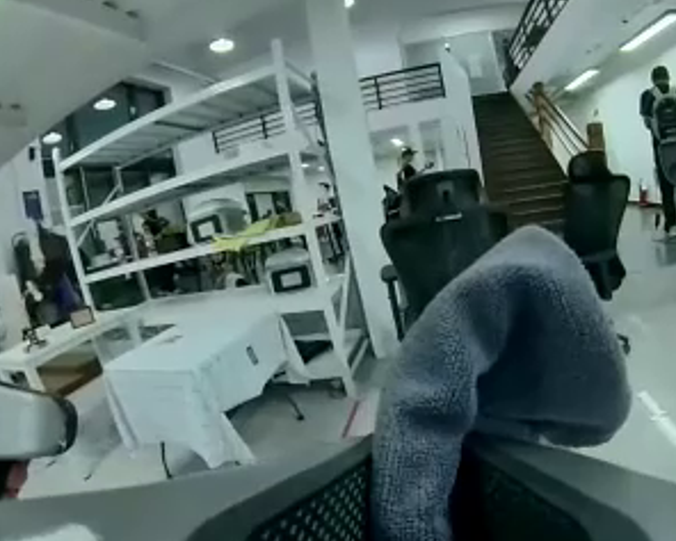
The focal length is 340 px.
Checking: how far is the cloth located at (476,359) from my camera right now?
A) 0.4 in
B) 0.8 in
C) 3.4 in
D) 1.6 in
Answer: C) 3.4 in
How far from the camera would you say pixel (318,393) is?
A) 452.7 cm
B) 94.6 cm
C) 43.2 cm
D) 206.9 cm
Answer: D) 206.9 cm
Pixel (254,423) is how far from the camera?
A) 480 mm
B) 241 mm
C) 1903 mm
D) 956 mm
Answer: C) 1903 mm
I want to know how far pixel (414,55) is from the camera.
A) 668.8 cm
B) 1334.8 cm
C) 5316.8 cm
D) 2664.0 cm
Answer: A) 668.8 cm
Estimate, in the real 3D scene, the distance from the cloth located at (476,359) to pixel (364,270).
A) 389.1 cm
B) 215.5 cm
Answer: B) 215.5 cm
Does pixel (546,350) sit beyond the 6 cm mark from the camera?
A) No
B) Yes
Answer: B) Yes
